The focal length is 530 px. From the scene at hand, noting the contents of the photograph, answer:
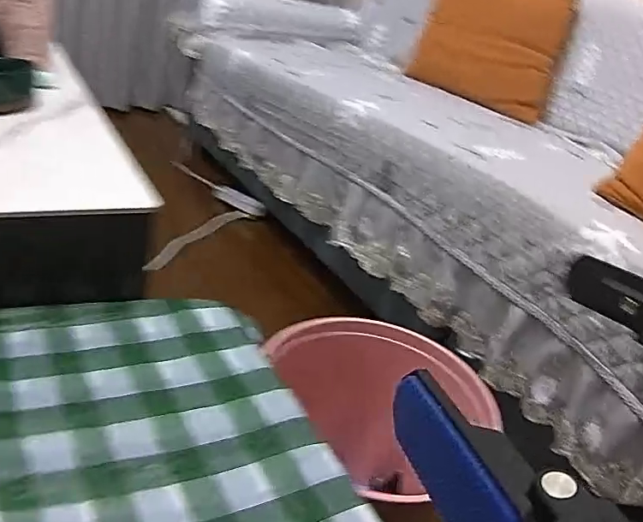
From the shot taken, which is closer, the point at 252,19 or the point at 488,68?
the point at 488,68

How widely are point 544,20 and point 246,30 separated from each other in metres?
1.01

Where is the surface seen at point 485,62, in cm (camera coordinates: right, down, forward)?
(48.7, -53.9, 137.1)

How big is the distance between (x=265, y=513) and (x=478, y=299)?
1.870 ft

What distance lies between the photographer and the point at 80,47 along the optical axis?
1.92 m

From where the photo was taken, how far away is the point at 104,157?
505mm

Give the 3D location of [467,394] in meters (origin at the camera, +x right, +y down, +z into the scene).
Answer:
(0.164, 0.143, 0.546)

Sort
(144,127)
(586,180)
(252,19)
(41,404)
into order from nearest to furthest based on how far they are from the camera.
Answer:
(41,404)
(586,180)
(252,19)
(144,127)

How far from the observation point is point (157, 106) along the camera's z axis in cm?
222.7

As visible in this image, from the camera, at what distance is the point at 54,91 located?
0.72 metres

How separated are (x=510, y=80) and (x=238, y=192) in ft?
2.82

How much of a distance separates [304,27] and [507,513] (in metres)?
1.99

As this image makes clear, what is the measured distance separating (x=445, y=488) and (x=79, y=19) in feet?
7.46

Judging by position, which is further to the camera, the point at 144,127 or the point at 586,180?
the point at 144,127

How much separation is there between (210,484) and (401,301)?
68.7 cm

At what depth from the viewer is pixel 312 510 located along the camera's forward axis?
1.051 feet

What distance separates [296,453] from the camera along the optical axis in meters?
0.36

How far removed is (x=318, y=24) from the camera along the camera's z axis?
186.8cm

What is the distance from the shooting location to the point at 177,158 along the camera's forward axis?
5.729ft

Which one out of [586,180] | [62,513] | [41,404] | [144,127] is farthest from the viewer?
[144,127]

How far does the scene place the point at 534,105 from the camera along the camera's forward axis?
4.236 feet

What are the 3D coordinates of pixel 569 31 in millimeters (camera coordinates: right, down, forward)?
(735, -605, 1265)

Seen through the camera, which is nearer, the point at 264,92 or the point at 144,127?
the point at 264,92
